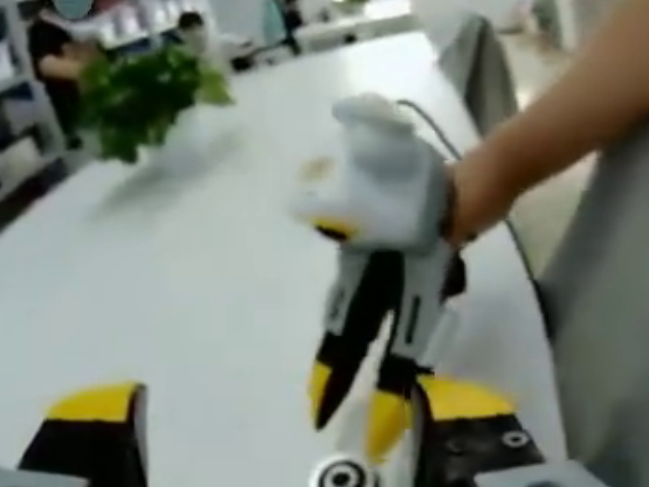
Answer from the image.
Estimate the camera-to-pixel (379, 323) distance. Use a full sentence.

The estimated depth of pixel (379, 323) from the camera is 10.4 in.

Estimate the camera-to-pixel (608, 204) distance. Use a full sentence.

The estimated depth of pixel (608, 204) from the camera is 10.1 in.

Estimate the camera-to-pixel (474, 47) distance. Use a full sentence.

The estimated depth of pixel (474, 47) from the camera is 32.6 in.

